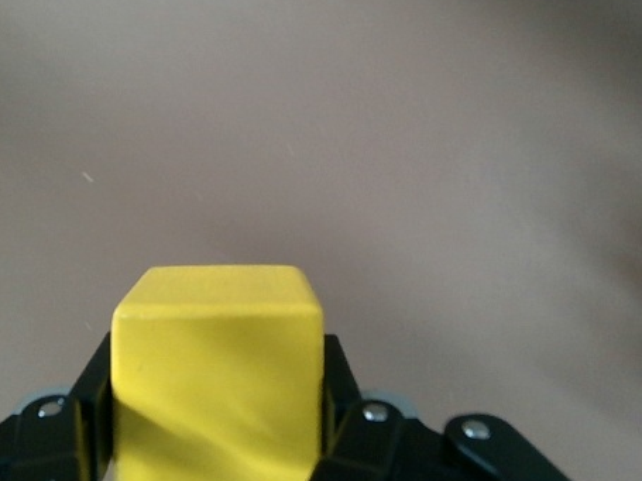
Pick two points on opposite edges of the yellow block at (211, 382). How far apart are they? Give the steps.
Real span ≈ 5.1 cm
Edges: (112, 382), (321, 382)
Span in pixels = 321 − 112 = 209 px
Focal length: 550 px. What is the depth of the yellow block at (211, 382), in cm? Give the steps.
Distance from the camera = focal length × real span ÷ span in pixels = 550 × 5.1 ÷ 209 = 13.4 cm
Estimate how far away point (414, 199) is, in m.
0.509
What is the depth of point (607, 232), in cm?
51.1
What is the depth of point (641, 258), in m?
0.514
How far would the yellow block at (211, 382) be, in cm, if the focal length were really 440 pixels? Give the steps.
Distance from the camera = focal length × real span ÷ span in pixels = 440 × 5.1 ÷ 209 = 10.7 cm
